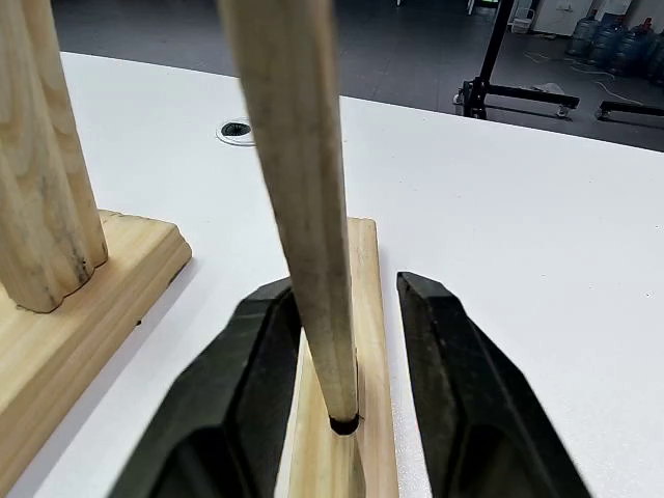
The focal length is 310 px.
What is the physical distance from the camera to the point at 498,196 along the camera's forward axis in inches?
10.23

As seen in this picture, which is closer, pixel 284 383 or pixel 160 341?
pixel 284 383

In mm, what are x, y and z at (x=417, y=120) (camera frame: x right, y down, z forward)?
(84, -159, 348)

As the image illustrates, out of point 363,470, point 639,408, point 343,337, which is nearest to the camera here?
point 343,337

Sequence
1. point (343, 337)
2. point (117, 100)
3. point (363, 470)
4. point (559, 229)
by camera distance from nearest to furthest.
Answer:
point (343, 337), point (363, 470), point (559, 229), point (117, 100)

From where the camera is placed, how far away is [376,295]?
0.527ft

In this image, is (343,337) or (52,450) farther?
(52,450)

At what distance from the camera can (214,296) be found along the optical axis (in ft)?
0.583

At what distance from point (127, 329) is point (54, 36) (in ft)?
0.393

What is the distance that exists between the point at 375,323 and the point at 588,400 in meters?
0.110

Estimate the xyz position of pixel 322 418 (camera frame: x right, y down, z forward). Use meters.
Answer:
(-0.007, 0.059, 0.121)

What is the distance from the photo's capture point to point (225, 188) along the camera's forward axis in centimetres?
24.7

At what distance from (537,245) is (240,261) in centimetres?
20.4

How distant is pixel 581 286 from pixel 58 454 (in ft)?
0.921

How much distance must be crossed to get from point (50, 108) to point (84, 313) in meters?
0.080

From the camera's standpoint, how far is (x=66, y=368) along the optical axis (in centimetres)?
12.7

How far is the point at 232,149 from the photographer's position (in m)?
0.288

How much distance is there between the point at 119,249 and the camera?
160 mm

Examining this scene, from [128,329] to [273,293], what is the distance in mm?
117

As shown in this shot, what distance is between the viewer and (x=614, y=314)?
0.186m

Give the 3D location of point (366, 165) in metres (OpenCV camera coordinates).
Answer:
(0.023, -0.089, 0.282)

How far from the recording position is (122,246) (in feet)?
0.530

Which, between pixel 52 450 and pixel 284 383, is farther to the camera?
pixel 52 450
